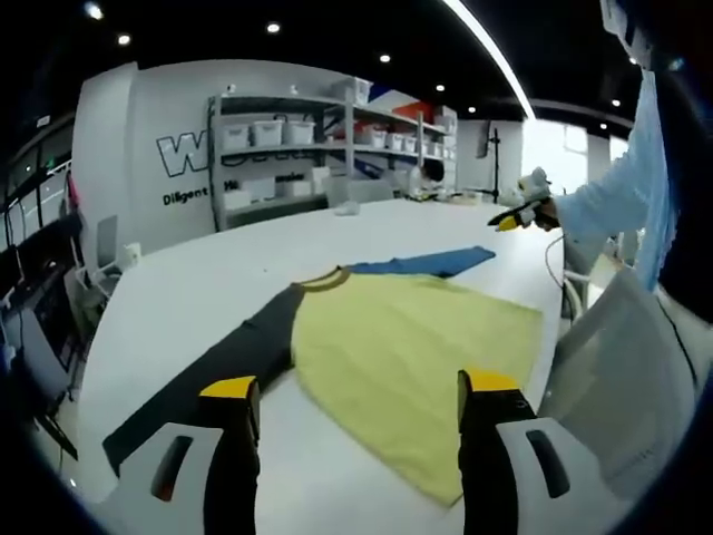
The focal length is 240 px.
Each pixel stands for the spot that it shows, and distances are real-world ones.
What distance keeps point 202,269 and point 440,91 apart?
5351 millimetres

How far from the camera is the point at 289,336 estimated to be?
1.041ft

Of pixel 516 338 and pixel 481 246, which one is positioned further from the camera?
pixel 481 246

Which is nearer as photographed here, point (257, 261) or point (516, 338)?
point (516, 338)

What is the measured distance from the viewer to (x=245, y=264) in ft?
1.90

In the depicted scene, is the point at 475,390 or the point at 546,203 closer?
the point at 475,390

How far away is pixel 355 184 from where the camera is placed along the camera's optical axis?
153.6 cm

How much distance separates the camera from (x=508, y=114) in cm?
392.4

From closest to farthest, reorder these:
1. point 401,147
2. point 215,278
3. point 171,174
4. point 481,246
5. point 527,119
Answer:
point 215,278 < point 481,246 < point 171,174 < point 401,147 < point 527,119

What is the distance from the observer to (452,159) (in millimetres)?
4329

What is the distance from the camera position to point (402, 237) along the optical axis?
0.77 meters

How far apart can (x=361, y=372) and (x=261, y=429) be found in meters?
0.14

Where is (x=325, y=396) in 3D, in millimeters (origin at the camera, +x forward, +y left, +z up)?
(230, 38, -142)

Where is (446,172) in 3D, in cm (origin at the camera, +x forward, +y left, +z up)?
(436.0, -175.4, 194.2)

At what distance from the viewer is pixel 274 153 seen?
251.2 cm

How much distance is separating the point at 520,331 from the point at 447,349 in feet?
0.47

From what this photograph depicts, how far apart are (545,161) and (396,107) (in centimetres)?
351.1

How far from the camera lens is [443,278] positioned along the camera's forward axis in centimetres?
49.5

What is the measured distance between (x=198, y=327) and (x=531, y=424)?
0.44 m

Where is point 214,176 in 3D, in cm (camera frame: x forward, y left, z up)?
(204.3, 156.2, 96.3)

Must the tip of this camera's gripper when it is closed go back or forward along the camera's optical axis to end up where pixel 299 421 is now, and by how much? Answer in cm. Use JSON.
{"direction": "forward", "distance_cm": 7.4}

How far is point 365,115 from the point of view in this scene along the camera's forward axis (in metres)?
2.77

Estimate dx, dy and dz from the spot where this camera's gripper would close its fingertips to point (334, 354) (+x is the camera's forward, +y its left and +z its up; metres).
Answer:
(0.164, 0.031, -0.063)

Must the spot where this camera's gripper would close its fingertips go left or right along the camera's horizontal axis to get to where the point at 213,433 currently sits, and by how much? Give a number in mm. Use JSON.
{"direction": "left", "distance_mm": 47}

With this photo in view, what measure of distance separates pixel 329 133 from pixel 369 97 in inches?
41.91

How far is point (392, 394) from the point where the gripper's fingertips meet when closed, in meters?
0.14

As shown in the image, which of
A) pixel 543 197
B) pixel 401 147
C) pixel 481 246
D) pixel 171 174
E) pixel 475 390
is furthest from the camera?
pixel 401 147
